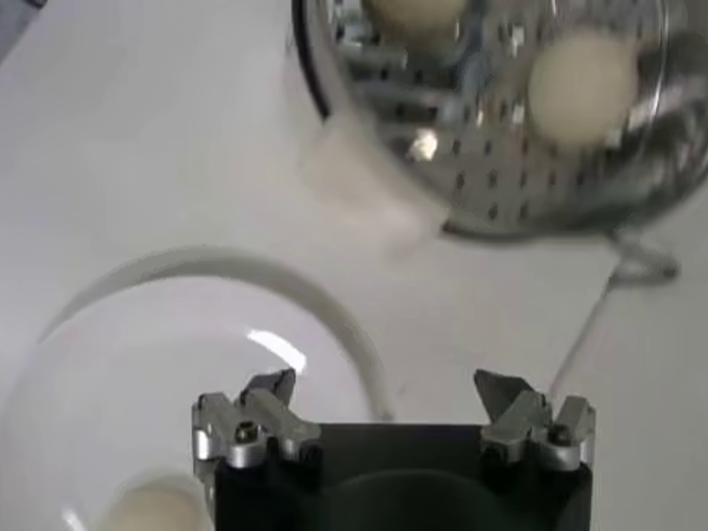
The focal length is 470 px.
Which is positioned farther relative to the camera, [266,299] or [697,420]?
[697,420]

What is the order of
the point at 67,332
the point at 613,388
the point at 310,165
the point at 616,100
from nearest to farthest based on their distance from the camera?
1. the point at 310,165
2. the point at 616,100
3. the point at 67,332
4. the point at 613,388

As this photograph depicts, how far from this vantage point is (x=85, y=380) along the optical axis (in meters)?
0.406

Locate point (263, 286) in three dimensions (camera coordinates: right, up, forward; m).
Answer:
(-0.084, -0.019, 0.443)

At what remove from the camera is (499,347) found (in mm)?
502

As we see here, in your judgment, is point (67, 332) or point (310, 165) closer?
point (310, 165)

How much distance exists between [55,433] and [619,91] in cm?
50.7

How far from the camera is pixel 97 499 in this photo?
415mm

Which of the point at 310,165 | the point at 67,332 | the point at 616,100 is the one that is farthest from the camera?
the point at 67,332

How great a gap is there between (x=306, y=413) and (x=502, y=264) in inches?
9.95

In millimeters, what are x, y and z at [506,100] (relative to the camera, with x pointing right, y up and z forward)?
(109, 117, 333)

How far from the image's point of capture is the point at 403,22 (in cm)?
30.1

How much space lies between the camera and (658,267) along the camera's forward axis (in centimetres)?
52.8

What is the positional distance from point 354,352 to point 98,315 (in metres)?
0.229

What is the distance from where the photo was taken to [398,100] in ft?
1.037

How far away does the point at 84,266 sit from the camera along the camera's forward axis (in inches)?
16.04

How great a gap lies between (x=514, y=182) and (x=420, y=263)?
16.2cm

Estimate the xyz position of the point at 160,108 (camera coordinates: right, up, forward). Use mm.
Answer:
(-169, 137, 417)

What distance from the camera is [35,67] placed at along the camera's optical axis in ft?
1.290

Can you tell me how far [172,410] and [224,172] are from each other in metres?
0.219

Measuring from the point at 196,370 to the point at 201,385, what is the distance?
0.015 m

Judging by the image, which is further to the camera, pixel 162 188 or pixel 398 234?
pixel 162 188

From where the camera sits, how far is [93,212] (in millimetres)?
407
